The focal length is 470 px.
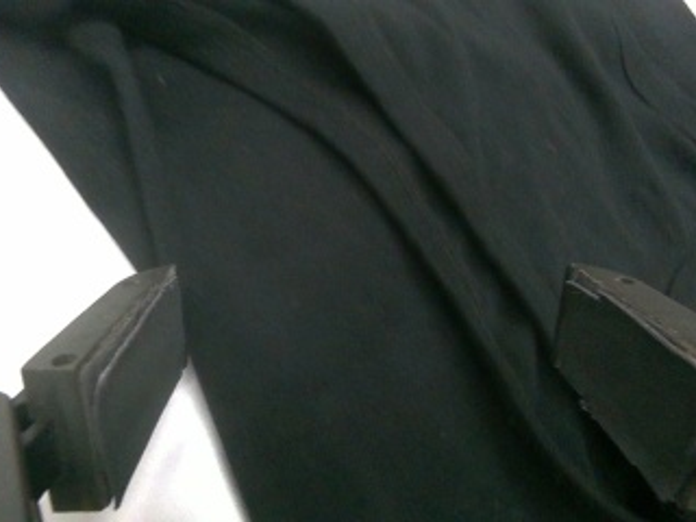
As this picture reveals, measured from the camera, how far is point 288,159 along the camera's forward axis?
14.7 cm

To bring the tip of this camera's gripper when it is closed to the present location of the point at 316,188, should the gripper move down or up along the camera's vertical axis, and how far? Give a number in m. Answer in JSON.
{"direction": "up", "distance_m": 0.030}

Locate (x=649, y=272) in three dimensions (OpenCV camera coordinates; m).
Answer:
(0.118, 0.005, 0.190)

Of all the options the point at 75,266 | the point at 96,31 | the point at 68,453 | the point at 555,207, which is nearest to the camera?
the point at 68,453

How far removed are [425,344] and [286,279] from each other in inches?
1.65

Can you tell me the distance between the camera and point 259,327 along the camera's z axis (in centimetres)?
11.3

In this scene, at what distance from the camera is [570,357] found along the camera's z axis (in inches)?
3.58

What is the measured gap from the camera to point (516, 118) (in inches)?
7.51

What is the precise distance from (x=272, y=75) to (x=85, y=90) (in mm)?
57

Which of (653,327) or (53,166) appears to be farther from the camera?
(53,166)

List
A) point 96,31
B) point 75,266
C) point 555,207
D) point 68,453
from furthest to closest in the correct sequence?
point 555,207 → point 96,31 → point 75,266 → point 68,453

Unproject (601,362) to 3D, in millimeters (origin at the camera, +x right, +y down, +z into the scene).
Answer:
(44, 18, 84)

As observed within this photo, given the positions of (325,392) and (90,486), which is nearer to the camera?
(90,486)

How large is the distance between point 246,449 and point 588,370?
0.068 meters

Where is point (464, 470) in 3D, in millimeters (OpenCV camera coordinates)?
(28, 51, 116)

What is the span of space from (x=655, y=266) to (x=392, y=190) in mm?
119

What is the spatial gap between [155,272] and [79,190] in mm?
39

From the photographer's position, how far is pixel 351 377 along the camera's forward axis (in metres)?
0.115

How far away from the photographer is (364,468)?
0.105 meters

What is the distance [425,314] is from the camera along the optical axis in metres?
0.136

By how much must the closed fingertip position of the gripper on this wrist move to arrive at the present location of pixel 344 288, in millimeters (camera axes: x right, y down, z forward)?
(-5, 0, 16)

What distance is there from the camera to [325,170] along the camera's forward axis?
0.491ft

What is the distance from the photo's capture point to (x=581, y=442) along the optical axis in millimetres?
142

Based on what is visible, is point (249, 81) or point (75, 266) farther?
point (249, 81)

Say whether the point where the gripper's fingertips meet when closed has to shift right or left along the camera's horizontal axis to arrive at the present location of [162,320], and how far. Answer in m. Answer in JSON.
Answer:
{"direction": "left", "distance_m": 0.038}

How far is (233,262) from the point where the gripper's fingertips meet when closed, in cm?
3.5

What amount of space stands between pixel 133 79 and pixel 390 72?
8.6cm
